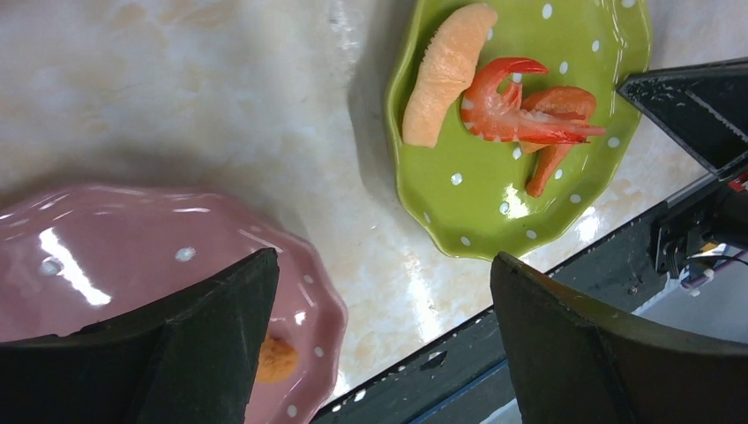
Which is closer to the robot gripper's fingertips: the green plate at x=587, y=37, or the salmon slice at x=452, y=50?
salmon slice
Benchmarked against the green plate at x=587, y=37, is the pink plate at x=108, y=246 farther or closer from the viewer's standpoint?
closer
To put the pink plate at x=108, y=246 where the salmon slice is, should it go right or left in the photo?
right
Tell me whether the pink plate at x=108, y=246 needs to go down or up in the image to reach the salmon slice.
up
